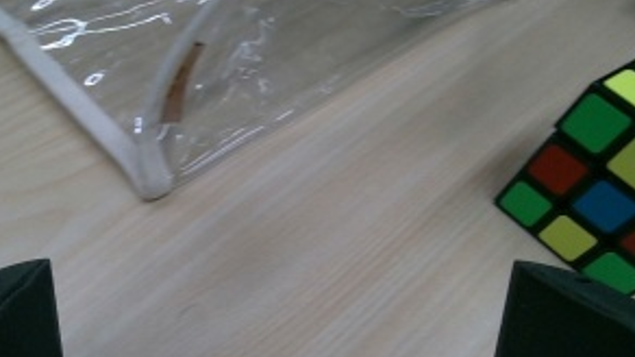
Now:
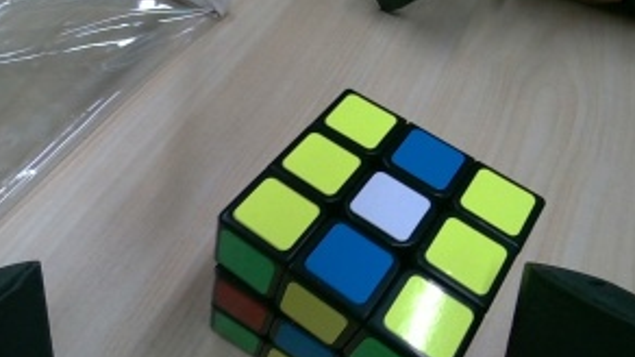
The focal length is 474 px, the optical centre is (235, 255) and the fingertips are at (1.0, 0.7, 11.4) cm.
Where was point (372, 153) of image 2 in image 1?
out of view
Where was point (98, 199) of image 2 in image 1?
[399, 107]
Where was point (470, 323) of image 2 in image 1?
out of view
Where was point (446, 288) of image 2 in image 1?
out of view
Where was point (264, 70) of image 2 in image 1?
[542, 43]
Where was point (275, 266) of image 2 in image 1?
[629, 123]
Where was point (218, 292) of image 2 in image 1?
[535, 160]
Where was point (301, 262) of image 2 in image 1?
out of view
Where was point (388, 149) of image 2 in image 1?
out of view
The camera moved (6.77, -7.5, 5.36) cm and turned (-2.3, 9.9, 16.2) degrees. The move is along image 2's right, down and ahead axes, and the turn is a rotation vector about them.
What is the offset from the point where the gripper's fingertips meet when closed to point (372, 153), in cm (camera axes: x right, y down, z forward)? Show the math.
In image 1: out of view, so can't triangulate
Depth: about 11.3 cm
Right of the camera = (x - centre x) * depth / focal length = (372 - 235) * 11.3 / 474 = 3.3 cm
Down from the camera = (y - centre y) * depth / focal length = (153 - 255) * 11.3 / 474 = -2.4 cm
Offset = (right, down, depth) - fingertips = (3.3, -2.4, 11.3) - (1.0, 0.7, 11.4) = (2.3, -3.1, -0.1) cm
Between the fingers? no
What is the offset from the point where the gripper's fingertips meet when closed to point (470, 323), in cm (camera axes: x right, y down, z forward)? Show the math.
In image 1: out of view, so can't triangulate
Depth: about 9.3 cm
Right of the camera = (x - centre x) * depth / focal length = (470 - 235) * 9.3 / 474 = 4.6 cm
Down from the camera = (y - centre y) * depth / focal length = (323 - 255) * 9.3 / 474 = 1.3 cm
Offset = (right, down, depth) - fingertips = (4.6, 1.3, 9.3) - (1.0, 0.7, 11.4) = (3.6, 0.6, -2.1) cm
Between the fingers? maybe
